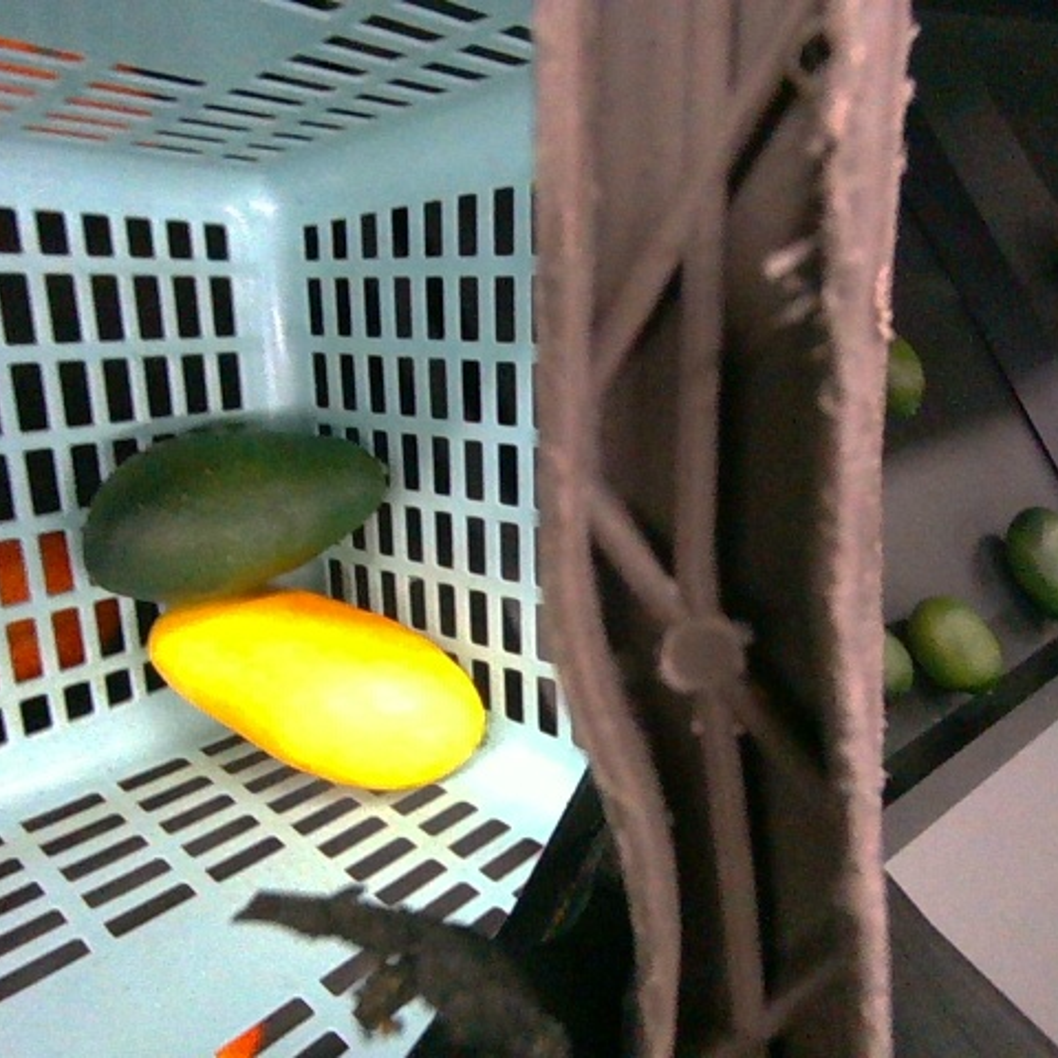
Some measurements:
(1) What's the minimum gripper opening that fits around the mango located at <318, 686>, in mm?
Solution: approx. 56 mm
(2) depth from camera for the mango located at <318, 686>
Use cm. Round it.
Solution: approx. 28 cm
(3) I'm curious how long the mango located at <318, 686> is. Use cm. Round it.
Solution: approx. 11 cm
